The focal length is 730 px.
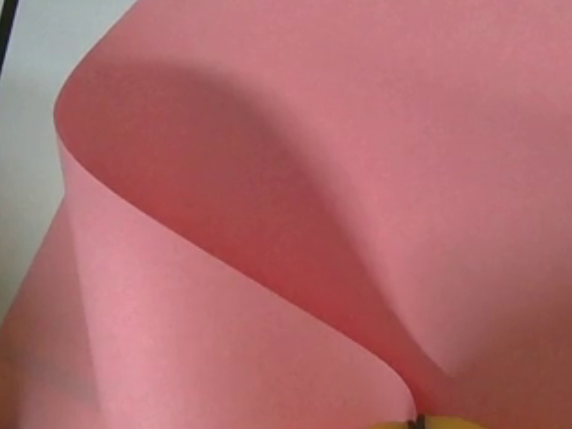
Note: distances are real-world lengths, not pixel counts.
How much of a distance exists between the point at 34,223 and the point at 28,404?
0.107 feet

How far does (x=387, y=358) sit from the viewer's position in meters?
0.105

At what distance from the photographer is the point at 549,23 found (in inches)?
3.67

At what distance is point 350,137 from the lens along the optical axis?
0.356ft

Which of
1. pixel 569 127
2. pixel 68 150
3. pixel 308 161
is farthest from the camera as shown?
pixel 68 150

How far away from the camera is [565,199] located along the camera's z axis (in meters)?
0.092

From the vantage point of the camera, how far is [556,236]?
0.302ft

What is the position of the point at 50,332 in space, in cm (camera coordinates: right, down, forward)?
(-4.1, 2.1, 13.8)

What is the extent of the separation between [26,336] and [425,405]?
0.254 feet

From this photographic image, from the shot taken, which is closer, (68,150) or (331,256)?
(331,256)

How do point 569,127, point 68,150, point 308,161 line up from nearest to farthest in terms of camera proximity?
point 569,127
point 308,161
point 68,150

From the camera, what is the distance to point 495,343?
0.096m

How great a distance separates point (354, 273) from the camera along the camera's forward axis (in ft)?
0.353

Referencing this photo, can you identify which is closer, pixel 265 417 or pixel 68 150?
pixel 265 417

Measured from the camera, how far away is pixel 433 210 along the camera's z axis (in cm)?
10.1

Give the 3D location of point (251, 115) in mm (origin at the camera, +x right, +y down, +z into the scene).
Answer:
(-5, -16, 118)

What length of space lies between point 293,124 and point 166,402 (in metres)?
0.049

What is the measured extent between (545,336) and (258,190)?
0.162ft

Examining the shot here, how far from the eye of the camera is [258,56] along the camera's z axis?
0.117 m

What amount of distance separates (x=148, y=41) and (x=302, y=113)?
3.4 centimetres

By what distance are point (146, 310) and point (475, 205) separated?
0.057m

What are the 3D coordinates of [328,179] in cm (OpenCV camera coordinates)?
(0.7, -0.5, 11.0)

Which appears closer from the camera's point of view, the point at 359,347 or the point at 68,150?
the point at 359,347
